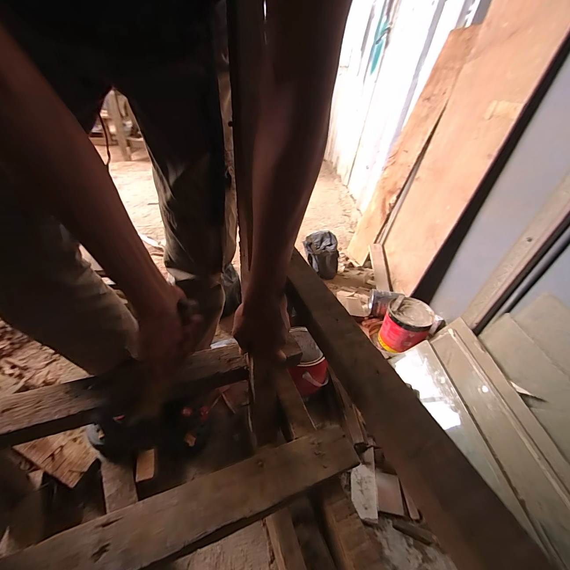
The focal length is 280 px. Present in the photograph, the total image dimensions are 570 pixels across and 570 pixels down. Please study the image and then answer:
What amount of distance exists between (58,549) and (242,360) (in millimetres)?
289

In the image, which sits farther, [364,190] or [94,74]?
[364,190]

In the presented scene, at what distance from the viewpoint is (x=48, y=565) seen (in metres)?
0.268

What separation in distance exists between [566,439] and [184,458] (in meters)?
0.834

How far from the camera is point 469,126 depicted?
0.932 meters

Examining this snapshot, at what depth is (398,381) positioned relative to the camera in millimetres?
277

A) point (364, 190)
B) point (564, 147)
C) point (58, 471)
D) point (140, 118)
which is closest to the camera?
point (140, 118)

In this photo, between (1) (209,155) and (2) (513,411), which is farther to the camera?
(2) (513,411)

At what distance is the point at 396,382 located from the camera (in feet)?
0.908

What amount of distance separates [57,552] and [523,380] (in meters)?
0.908

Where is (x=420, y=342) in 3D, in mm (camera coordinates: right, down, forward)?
(443, 188, 909)

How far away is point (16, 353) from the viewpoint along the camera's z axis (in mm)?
828

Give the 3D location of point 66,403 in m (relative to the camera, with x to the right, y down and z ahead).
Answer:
(-0.307, 0.165, 0.389)

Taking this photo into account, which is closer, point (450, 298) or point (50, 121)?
point (50, 121)

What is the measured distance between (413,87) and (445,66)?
42.8 cm

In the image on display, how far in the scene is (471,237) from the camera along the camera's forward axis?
914mm

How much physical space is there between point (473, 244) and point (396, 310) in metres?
0.321

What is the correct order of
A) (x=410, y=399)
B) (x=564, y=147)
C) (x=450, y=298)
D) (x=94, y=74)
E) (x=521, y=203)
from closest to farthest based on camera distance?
(x=410, y=399)
(x=94, y=74)
(x=564, y=147)
(x=521, y=203)
(x=450, y=298)

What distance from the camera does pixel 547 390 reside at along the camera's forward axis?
637 millimetres

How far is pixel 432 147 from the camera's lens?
1.107 m

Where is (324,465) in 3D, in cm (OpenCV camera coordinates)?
(5.3, 24.2, 37.2)

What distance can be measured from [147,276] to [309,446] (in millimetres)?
316

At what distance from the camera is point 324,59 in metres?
0.238
